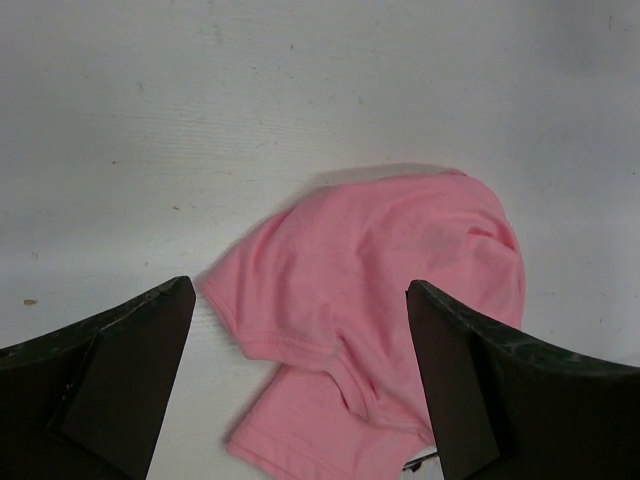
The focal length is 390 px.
Tell me how far the end effector's fingertips are from the cloth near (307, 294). A rough figure will do.
Answer:
6 inches
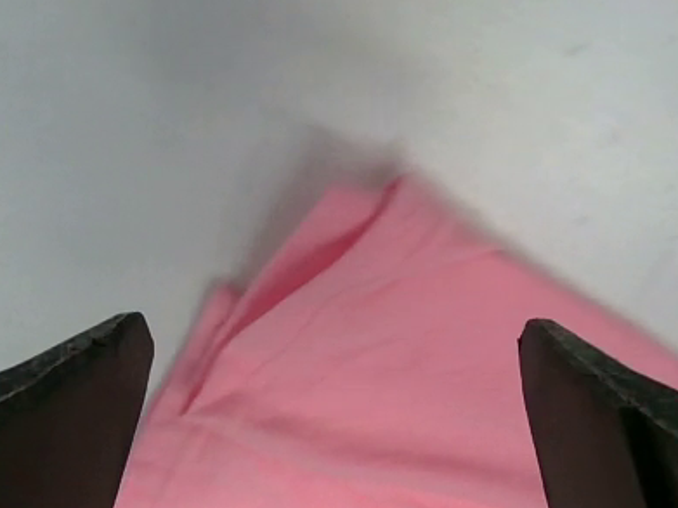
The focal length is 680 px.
Tell me how far the end effector's fingertips are from the cloth near (332, 467). A rough figure will do.
Answer:
6 inches
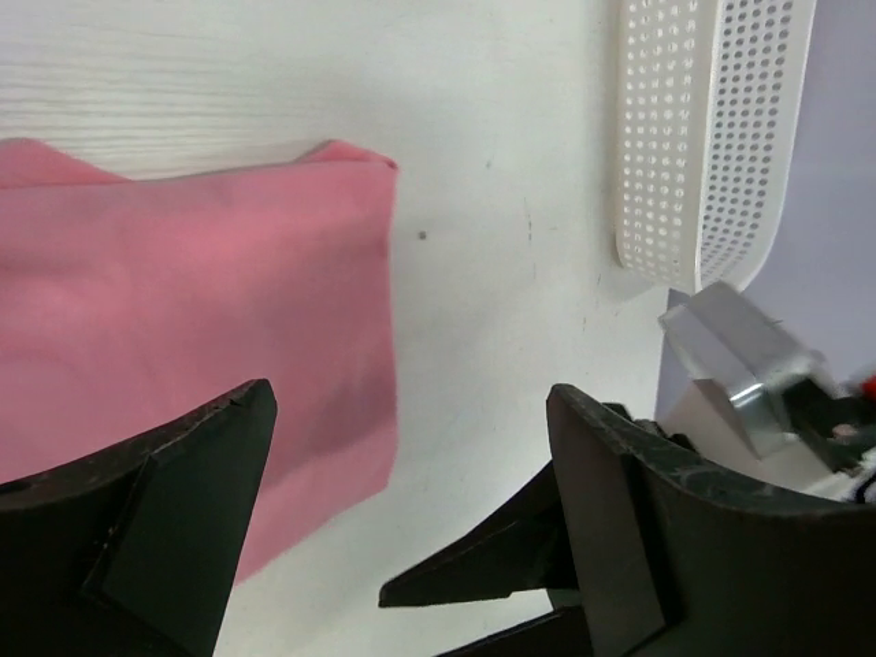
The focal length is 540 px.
Tell me how far the end effector's fingertips are from the cloth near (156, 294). A rough figure will do.
Answer:
6 inches
